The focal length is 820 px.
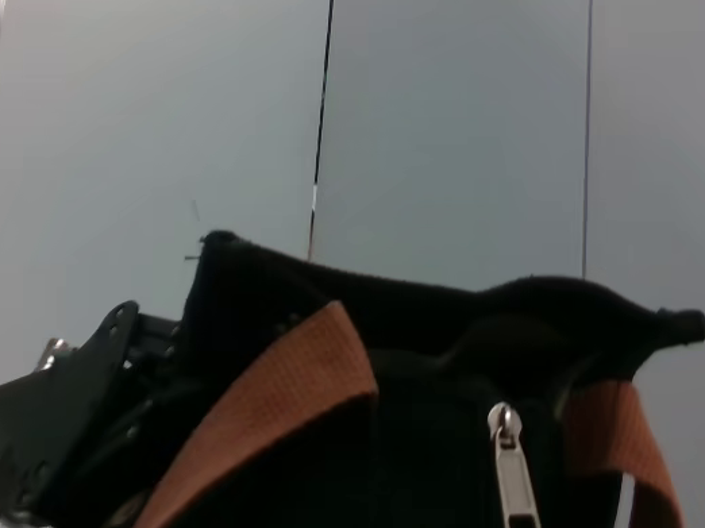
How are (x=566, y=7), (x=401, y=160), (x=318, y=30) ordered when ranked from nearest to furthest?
(x=566, y=7) < (x=401, y=160) < (x=318, y=30)

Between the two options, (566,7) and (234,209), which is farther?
(234,209)

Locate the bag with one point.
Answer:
(420, 473)

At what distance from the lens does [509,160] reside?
0.816 metres

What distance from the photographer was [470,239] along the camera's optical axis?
838 mm

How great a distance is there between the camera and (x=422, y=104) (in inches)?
36.35

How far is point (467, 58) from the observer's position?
0.882 meters

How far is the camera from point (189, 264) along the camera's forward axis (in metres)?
0.930

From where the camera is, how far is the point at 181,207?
92.9 centimetres

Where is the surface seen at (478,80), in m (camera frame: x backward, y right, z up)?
(-0.865, 0.133, 0.194)

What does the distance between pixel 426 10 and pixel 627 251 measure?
39.9 centimetres

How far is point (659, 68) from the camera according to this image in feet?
2.338

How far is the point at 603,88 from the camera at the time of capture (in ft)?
2.461

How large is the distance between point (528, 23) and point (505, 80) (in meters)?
0.059

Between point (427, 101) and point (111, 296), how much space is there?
408 mm

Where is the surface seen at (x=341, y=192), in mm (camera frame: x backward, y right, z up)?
(-1005, -14, 88)

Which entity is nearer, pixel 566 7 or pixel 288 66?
pixel 566 7

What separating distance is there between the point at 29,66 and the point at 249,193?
0.926 ft
